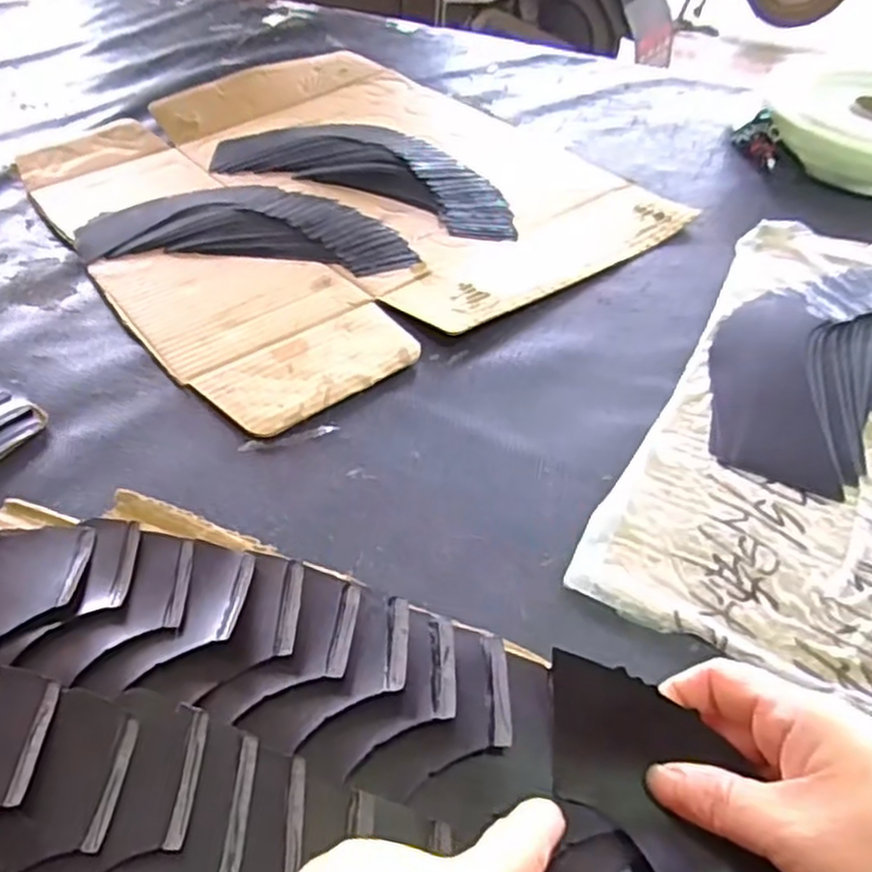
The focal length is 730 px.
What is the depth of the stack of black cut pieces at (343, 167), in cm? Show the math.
Edge pixels: (213, 151), (517, 231)
Actual size ~ 27.4 cm
Size in pixels = sqrt((517 - 213)**2 + (231 - 151)**2) = 314 px
Distance = focal length * actual size / size in pixels = 730 * 27.4 / 314 = 63.7 cm
